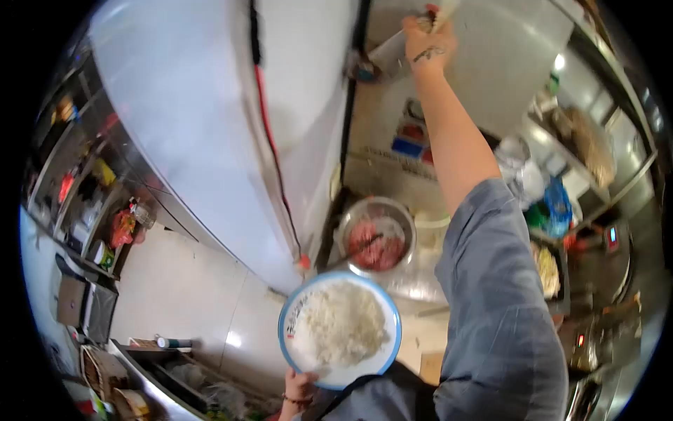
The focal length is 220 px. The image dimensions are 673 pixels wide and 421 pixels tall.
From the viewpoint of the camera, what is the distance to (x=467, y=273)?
0.189 m

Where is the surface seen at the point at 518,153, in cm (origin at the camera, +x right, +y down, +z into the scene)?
(62.9, -25.6, 59.8)

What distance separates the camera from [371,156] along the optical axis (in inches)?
23.06

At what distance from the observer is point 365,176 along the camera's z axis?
0.683m

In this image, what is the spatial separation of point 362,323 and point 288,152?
0.328 meters

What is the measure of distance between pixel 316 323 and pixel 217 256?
59.72 inches

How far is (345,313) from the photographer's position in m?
0.378

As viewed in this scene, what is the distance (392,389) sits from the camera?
0.730 ft

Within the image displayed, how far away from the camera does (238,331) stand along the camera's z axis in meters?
1.326

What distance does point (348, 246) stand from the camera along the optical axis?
0.702m

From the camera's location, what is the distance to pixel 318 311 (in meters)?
0.407

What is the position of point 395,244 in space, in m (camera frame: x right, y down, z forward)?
(0.146, 0.074, 0.695)

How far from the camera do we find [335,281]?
450mm

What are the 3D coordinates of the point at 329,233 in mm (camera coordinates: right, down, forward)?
(-87, 47, 866)
